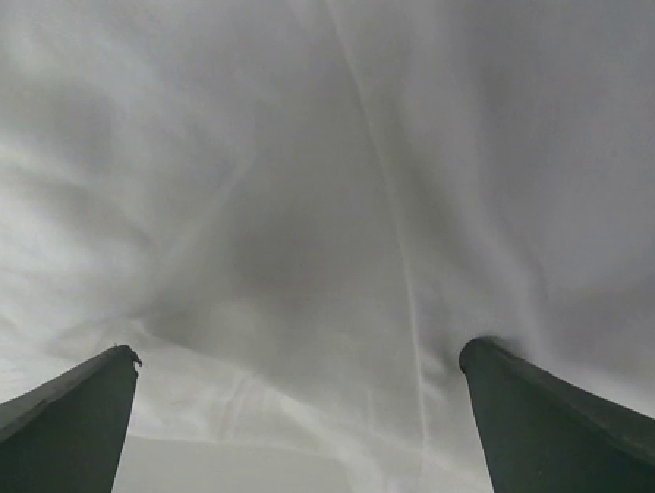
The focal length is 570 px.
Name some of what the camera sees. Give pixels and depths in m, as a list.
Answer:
- stitched hem [419,484]: 0.187 m

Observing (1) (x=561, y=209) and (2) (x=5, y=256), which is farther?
(2) (x=5, y=256)

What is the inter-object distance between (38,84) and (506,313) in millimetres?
120

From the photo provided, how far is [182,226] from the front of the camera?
141 millimetres

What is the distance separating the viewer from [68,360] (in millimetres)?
183

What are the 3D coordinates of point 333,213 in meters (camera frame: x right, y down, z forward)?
(0.001, -0.007, 0.133)

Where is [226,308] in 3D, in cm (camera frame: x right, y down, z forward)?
(-2.7, 1.7, 15.3)

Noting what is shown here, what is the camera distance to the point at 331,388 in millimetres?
166

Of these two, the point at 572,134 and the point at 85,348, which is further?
the point at 85,348

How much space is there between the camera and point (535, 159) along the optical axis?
116 mm

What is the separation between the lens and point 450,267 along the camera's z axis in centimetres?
13.5

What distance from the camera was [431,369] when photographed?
155 millimetres

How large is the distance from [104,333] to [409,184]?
0.339 feet

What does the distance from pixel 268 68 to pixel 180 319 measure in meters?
0.076

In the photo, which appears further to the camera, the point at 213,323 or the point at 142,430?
the point at 142,430

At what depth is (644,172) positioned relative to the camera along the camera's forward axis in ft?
0.372

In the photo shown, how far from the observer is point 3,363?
199mm
